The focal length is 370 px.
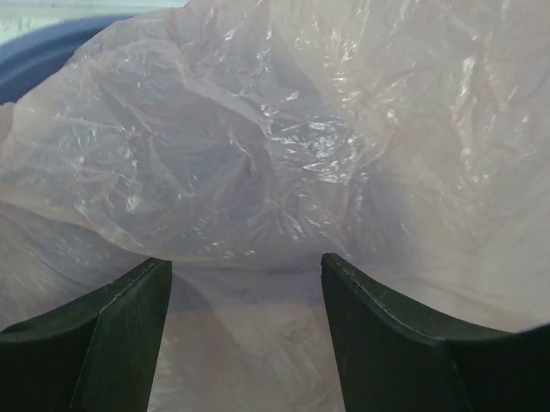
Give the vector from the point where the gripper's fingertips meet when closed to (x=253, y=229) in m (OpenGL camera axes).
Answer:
(0.002, 0.011, -0.005)

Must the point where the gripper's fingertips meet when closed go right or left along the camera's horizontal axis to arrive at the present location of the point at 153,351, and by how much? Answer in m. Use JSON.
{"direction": "left", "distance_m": 0.029}

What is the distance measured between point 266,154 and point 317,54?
58 mm

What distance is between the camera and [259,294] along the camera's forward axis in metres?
0.16

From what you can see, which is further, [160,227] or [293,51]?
[293,51]

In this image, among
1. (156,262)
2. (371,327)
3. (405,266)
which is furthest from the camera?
(405,266)

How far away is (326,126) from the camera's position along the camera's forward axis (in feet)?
0.54

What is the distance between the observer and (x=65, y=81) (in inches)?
5.46

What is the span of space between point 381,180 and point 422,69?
0.237 ft

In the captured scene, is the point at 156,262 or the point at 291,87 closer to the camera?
the point at 156,262

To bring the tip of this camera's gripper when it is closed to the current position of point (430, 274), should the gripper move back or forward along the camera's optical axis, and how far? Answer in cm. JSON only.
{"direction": "forward", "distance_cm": 3.3}

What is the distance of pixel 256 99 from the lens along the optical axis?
0.16 metres

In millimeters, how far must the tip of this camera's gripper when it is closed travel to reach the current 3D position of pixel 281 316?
30

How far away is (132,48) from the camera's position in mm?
147

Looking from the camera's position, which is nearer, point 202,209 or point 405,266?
point 202,209

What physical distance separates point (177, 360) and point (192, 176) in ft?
0.25

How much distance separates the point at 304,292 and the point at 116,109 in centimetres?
10.8

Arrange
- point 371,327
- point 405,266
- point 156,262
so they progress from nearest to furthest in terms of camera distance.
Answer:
point 371,327 → point 156,262 → point 405,266

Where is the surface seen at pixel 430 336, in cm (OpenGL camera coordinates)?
(2.7, -2.3, -6.6)

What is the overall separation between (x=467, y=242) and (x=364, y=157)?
7.3cm

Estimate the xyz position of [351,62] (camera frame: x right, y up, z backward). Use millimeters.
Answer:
(37, 70, -182)

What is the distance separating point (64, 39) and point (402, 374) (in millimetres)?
178

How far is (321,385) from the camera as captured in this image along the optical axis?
15.2 centimetres

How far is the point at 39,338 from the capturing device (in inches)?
2.20

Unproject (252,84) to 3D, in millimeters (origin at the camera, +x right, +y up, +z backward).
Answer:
(-10, 53, -160)

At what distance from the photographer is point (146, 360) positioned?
110mm

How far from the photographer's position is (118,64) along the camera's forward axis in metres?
0.14
